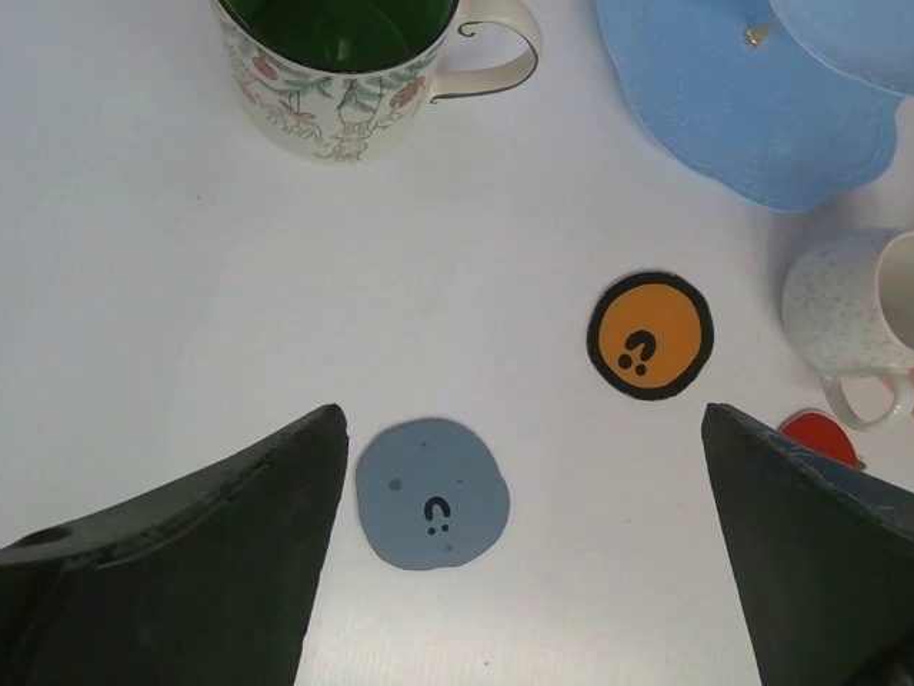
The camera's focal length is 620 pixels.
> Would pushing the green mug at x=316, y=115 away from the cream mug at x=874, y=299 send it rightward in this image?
no
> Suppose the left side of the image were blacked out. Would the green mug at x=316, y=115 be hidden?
yes
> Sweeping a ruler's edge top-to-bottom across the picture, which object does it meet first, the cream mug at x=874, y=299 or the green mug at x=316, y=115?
the green mug
